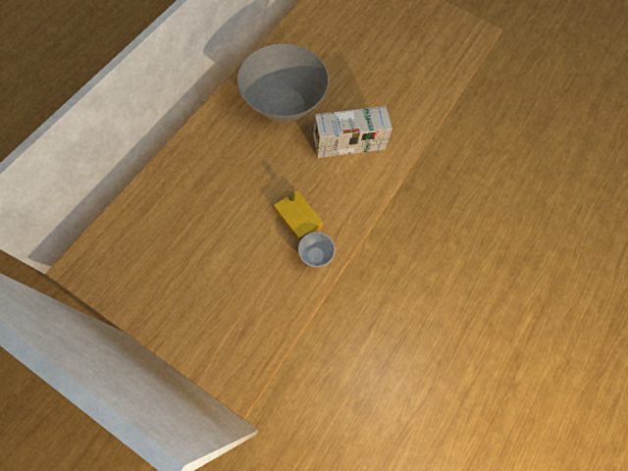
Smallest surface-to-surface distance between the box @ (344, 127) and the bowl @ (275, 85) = 1.5cm
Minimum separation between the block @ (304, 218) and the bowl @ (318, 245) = 1.4cm
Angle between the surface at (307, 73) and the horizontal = 61°
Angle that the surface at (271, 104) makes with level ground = 0°
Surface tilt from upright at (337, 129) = 90°
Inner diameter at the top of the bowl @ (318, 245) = 8.3cm
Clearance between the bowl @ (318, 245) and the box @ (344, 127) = 23.7cm
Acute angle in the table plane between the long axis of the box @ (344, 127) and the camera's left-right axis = 10°
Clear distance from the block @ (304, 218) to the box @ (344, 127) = 12.7cm
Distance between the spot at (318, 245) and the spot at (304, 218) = 7.7cm
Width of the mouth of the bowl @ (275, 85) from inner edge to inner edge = 23.6cm
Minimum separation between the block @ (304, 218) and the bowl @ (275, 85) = 18.6cm
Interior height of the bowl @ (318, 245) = 4.3cm
